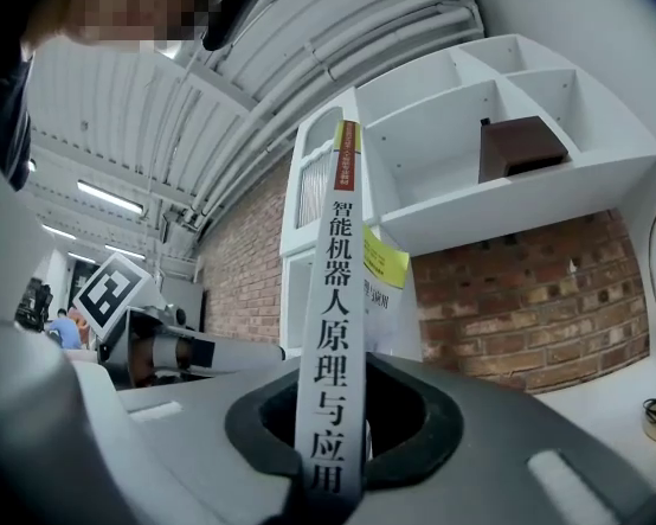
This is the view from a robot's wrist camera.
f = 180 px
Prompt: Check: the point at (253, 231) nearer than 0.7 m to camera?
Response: No.

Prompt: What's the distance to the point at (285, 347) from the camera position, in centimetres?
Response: 42.7 cm.

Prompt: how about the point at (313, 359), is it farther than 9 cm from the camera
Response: No.

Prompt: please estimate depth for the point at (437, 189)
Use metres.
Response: 0.492 m.

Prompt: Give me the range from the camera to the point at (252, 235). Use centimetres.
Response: 146.1 cm.

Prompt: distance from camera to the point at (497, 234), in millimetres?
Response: 346 mm.

